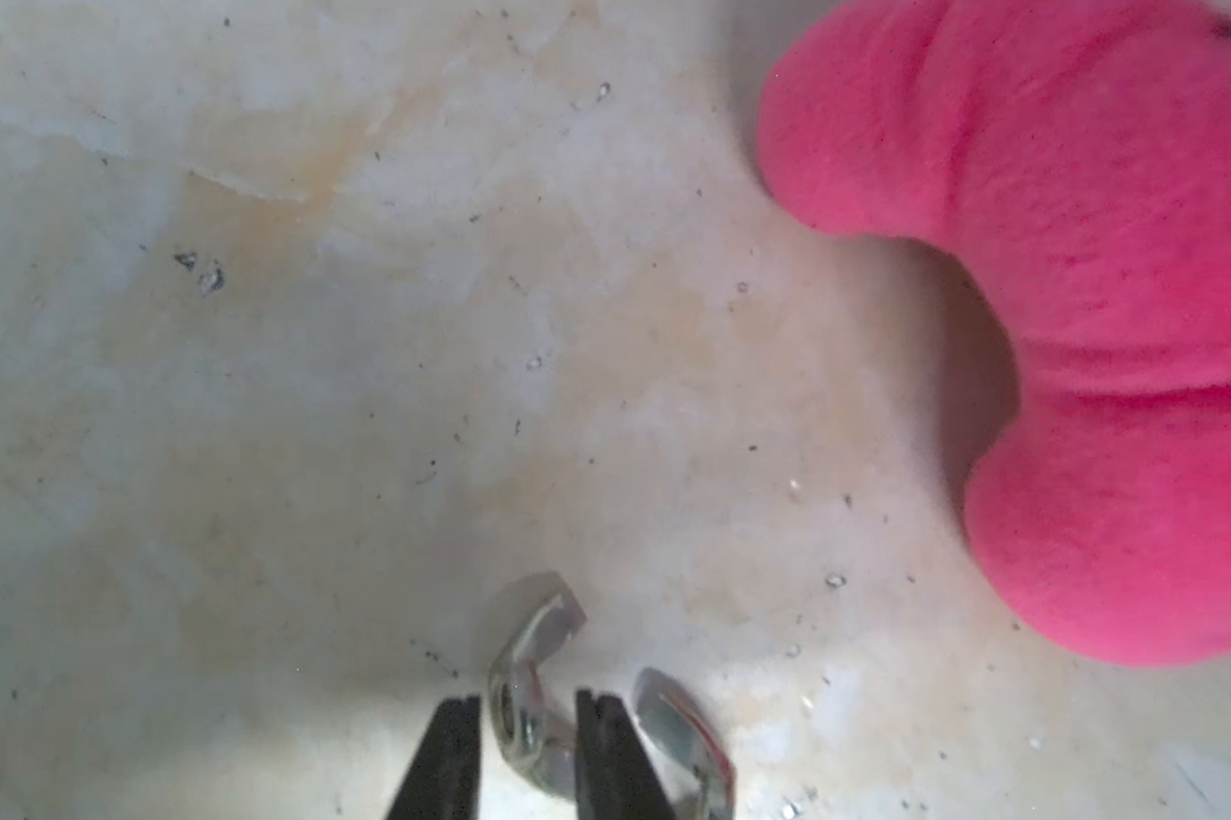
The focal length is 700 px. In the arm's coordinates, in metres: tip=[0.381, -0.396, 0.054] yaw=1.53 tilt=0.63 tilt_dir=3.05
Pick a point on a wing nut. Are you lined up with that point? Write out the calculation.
Wing nut: at (530, 713)
Going straight down, the gripper lands at: (543, 657)
Offset right in the picture: about -0.002 m
Offset up in the picture: about -0.008 m
Picture right, in the arm's axes = (cos(yaw), sin(yaw)) = (cos(1.53), sin(1.53)) = (0.041, 0.999)
Picture up, in the arm's axes = (-sin(yaw), cos(yaw)) = (-0.999, 0.041)
Move = offset right * picture right + offset up * picture up = -0.002 * (0.041, 0.999) + (-0.008) * (-0.999, 0.041) = (0.008, -0.002) m
Goal = tip + move = (0.381, -0.396) + (0.008, -0.002) = (0.389, -0.398) m
Distance to move = sqrt(0.008^2 + (-0.002)^2) = 0.008 m
Lined up (within 0.02 m)? 0.008 < 0.02, so yes
